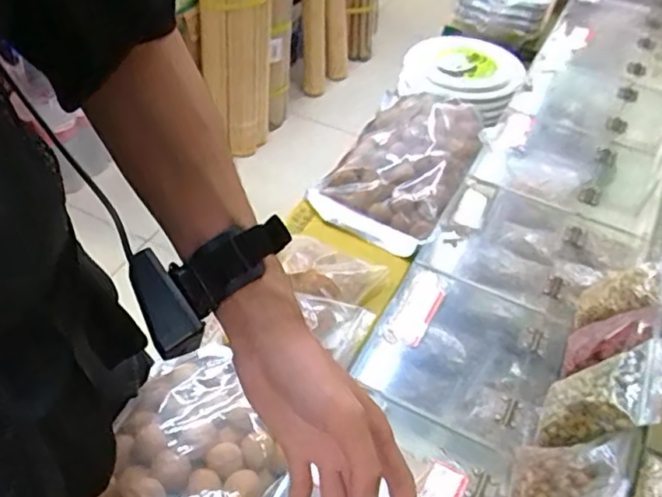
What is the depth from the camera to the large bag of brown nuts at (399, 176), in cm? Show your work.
Edge pixels: (437, 96), (370, 219)
Actual size across the line of sight ~ 20.5 cm
Size in pixels = sqrt((437 - 370)**2 + (219 - 96)**2) = 140 px
Focal length ~ 620 px
Distance = focal length * actual size / size in pixels = 620 * 20.5 / 140 = 90.8 cm
